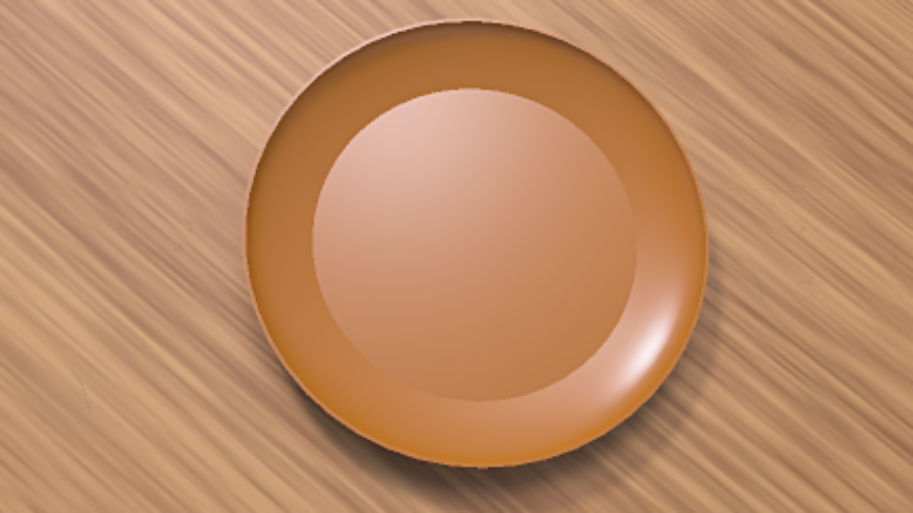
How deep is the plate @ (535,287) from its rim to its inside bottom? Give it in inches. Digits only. 0.4
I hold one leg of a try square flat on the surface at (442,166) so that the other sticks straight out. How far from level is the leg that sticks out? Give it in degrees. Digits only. 90
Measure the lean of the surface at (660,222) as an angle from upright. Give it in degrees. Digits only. 68
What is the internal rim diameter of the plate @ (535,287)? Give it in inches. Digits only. 5.5
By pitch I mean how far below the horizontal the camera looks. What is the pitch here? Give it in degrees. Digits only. 74
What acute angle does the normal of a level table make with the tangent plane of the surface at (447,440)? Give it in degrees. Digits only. 62
